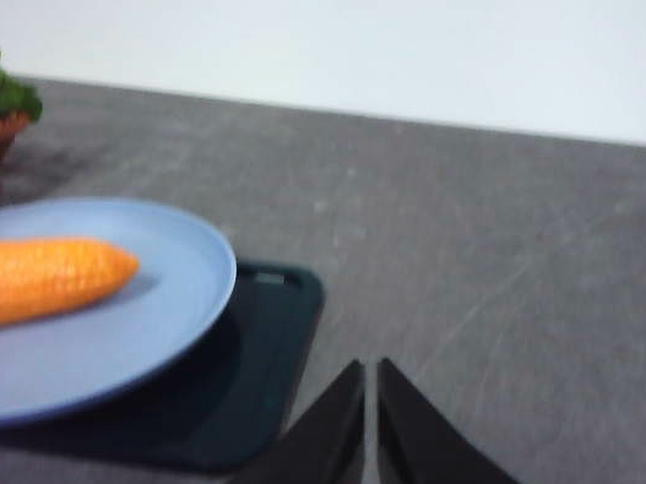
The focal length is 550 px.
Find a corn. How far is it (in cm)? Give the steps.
Location: (43, 279)
Opposite edges: (48, 238), (53, 314)
Size in pixels = √((53 − 48)² + (314 − 238)²) = 76 px
True size ≈ 4.2 cm
Distance = focal length × true size ÷ size in pixels = 550 × 4.2 ÷ 76 = 30.4 cm
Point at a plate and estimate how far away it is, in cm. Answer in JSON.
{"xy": [175, 306], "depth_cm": 33.1}
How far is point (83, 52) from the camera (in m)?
0.736
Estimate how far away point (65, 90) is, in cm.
71.1
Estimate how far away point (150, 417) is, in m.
0.265
